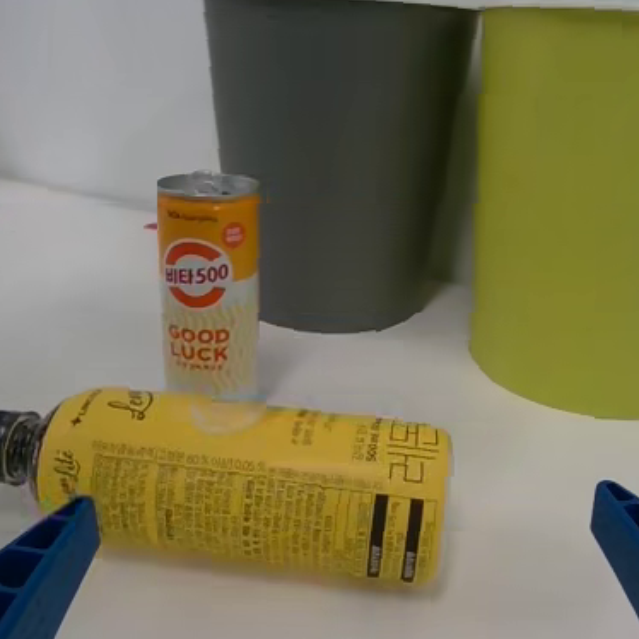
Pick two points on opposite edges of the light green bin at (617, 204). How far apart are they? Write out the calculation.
Physical span: about 22.6 cm
Edges: (609, 415), (624, 12)
Span in the image = sqrt((624 - 609)^2 + (415 - 12)^2) = 403 px
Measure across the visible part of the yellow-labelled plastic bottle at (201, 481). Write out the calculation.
Physical span: about 5.9 cm
Edges: (193, 550), (211, 401)
Span in the image = sqrt((211 - 193)^2 + (550 - 401)^2) = 150 px
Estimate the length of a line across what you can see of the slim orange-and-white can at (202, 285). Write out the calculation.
Physical span: about 4.9 cm
Edges: (161, 285), (257, 285)
Span in the image = 257 - 161 = 96 px
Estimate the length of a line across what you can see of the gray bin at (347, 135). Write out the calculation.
Physical span: about 16.2 cm
Edges: (220, 157), (444, 172)
Span in the image = sqrt((444 - 220)^2 + (172 - 157)^2) = 225 px
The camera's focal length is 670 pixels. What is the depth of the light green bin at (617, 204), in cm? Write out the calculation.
Distance from the camera = focal length * physical span / span in the image = 670 * 22.6 / 403 = 37.6 cm
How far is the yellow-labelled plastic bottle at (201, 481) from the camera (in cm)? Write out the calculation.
Distance from the camera = focal length * physical span / span in the image = 670 * 5.9 / 150 = 26.4 cm
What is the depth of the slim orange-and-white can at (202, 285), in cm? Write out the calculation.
Distance from the camera = focal length * physical span / span in the image = 670 * 4.9 / 96 = 34.2 cm
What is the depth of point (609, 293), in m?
0.376
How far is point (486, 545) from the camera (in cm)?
30.3
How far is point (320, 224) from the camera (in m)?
0.461
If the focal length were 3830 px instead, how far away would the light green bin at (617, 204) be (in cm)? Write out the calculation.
Distance from the camera = focal length * physical span / span in the image = 3830 * 22.6 / 403 = 214.8 cm
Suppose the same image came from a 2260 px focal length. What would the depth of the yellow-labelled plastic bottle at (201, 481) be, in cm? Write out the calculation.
Distance from the camera = focal length * physical span / span in the image = 2260 * 5.9 / 150 = 88.9 cm
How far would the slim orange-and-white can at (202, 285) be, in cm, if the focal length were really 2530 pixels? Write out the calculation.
Distance from the camera = focal length * physical span / span in the image = 2530 * 4.9 / 96 = 129.1 cm
